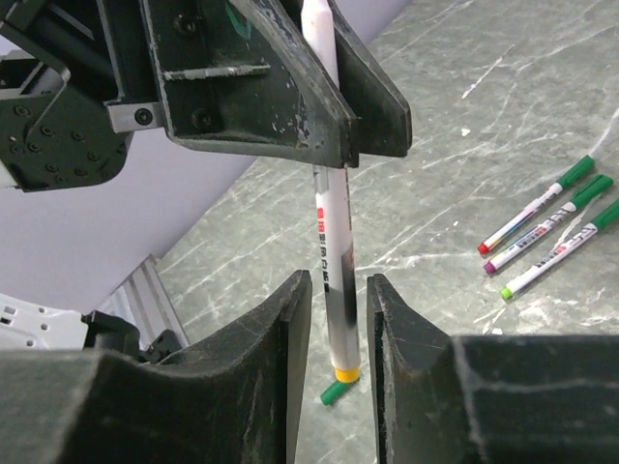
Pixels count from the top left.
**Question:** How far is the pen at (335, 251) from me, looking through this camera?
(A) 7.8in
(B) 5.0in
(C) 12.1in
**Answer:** (B)

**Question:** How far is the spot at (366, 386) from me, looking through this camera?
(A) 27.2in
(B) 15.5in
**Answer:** (B)

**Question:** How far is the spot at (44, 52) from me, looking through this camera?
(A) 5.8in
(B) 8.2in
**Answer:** (B)

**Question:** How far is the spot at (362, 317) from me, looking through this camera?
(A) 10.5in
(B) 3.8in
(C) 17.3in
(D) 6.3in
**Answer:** (C)

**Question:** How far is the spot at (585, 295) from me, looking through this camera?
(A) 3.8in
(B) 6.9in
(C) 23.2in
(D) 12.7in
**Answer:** (D)

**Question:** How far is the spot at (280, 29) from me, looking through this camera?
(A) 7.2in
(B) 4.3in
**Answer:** (B)

